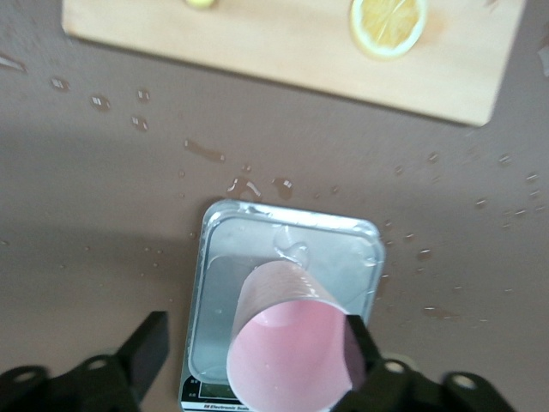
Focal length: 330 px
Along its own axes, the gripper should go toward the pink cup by 1.6 cm right and 4.2 cm down.
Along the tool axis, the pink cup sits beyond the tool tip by 4.4 cm.
